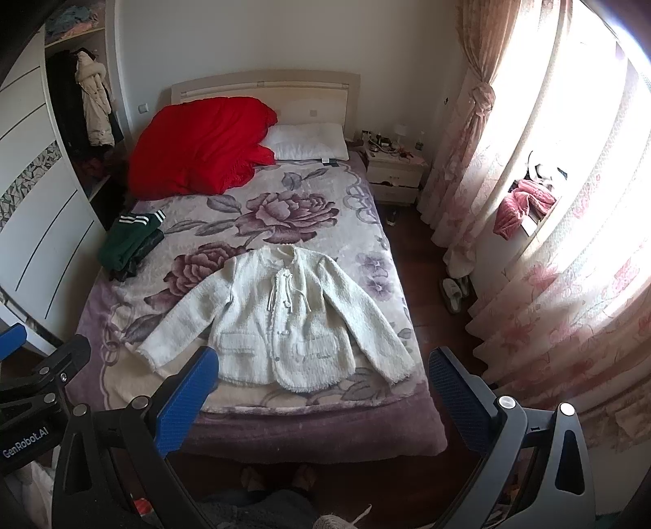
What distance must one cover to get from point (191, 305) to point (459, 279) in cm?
163.7

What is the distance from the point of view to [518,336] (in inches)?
38.95

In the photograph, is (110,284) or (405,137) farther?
(405,137)

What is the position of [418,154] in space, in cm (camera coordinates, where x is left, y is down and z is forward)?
(-78.6, -102.4, 181.1)

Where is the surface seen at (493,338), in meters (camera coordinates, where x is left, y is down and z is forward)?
(-0.972, 0.354, 1.168)

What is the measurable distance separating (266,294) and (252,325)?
0.133m

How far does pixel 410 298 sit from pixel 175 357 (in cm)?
134.7

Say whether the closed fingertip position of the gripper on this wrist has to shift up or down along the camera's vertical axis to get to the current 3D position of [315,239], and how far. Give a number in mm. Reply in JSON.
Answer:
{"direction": "up", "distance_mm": 211}

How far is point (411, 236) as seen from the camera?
6.199ft

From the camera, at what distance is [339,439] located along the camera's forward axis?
650 millimetres

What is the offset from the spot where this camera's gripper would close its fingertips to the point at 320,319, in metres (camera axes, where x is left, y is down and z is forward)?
(0.013, 0.109, 0.729)

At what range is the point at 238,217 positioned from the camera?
117.9 cm

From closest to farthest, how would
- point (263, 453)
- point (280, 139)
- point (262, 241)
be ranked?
point (263, 453)
point (262, 241)
point (280, 139)

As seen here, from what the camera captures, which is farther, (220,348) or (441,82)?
(441,82)

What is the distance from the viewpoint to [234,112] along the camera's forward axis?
124.8 centimetres

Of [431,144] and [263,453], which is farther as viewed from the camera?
[431,144]

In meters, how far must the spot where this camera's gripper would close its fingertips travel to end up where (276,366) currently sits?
0.677

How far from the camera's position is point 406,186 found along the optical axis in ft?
6.256

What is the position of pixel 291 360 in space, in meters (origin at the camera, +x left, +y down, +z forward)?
(0.105, 0.266, 0.762)

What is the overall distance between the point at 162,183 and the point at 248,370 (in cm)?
114.9

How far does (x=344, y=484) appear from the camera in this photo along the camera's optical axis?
858 mm

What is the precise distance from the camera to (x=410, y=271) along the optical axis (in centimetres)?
167.0

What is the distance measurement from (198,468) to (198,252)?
1.036 m

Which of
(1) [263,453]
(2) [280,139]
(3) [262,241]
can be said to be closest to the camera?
(1) [263,453]

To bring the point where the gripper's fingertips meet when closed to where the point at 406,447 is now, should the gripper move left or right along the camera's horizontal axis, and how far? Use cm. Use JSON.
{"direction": "right", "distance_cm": 28.3}

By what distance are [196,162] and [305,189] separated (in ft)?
2.134

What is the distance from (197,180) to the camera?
3.867ft
